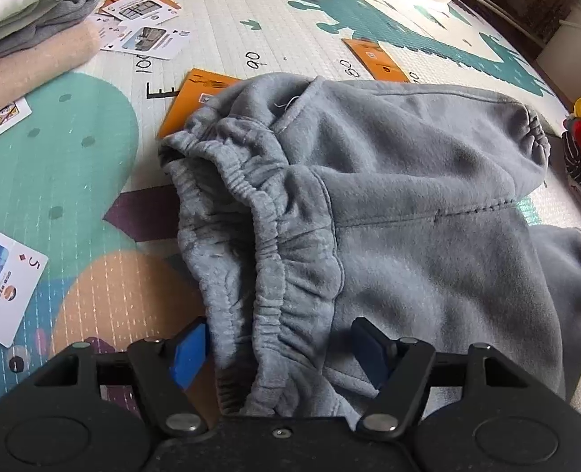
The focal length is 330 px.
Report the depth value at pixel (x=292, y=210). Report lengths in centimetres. Estimated at 15.1 cm.
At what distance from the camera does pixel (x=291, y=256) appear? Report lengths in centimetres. Roughly 14.6 cm.
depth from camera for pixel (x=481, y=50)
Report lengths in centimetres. It's roughly 55.9 cm from the lens.
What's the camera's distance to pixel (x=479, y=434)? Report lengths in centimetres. About 5.0 cm.
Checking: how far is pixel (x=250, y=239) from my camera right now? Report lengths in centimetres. Maybe 15.2 cm.
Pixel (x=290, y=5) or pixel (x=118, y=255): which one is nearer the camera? It's pixel (x=118, y=255).
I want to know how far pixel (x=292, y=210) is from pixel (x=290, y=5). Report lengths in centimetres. Looks like 35.9 cm.
